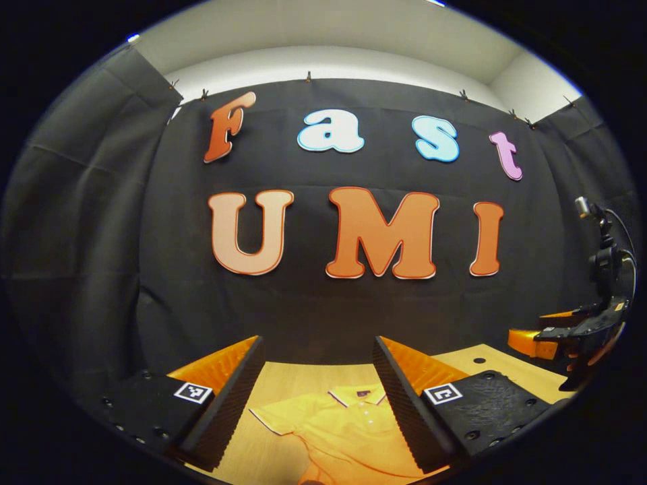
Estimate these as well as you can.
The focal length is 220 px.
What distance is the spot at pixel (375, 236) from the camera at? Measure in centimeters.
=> 68.0 cm
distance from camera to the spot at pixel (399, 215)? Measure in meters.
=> 0.678 m
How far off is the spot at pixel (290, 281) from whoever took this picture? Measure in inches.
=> 27.7 in
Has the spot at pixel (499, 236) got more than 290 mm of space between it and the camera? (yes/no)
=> Yes
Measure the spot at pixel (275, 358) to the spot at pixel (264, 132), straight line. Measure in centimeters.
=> 97.2 cm
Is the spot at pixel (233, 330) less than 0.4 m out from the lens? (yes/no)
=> No
